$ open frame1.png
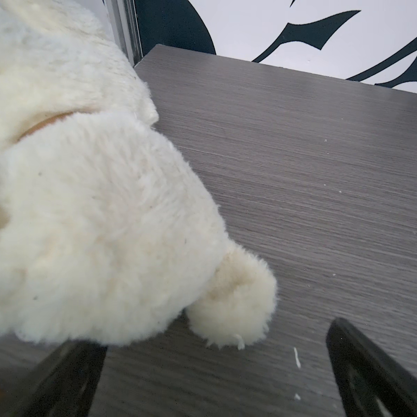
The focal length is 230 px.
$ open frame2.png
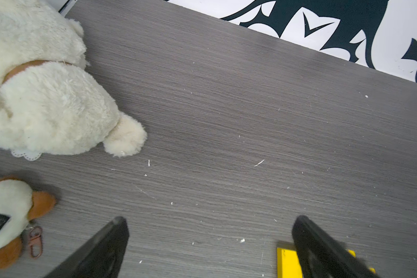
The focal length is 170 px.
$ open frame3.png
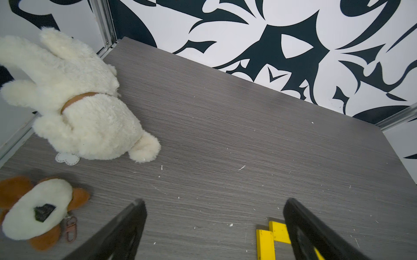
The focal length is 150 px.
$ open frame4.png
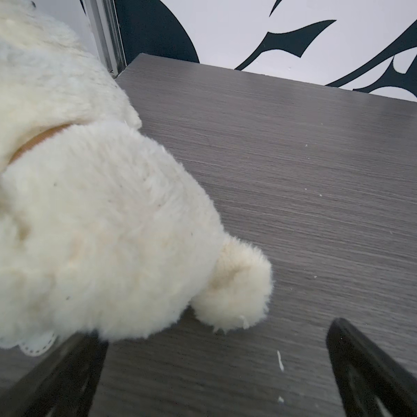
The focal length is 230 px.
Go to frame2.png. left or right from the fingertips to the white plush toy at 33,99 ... left
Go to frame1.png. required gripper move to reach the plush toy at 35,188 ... left by 6.1 cm, up by 5.5 cm and forward by 1.2 cm
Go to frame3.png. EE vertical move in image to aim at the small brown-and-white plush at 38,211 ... down
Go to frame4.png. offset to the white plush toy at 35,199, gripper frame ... left by 6.5 cm, up by 5.0 cm and forward by 1.5 cm
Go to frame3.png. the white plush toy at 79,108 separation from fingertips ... 25.5 cm
